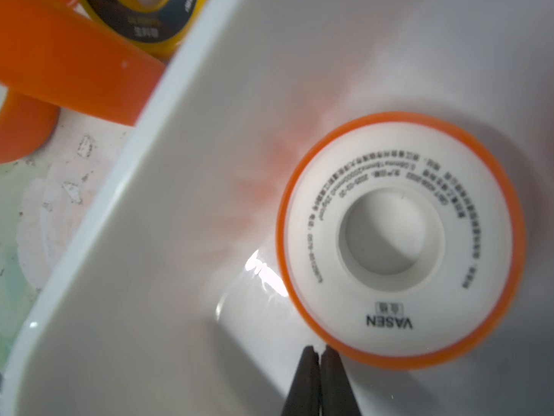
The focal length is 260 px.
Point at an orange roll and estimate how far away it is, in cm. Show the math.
Location: (16, 37)
Edges: (24, 93), (60, 4)
Apparent size = √((60 − 24)² + (93 − 4)²) = 96 px
Actual size ≈ 2.6 cm
Distance from the camera = focal length × actual size / apparent size = 260 × 2.6 / 96 = 7.0 cm
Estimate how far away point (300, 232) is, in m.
0.08
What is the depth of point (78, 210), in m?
0.14
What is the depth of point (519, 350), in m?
0.09
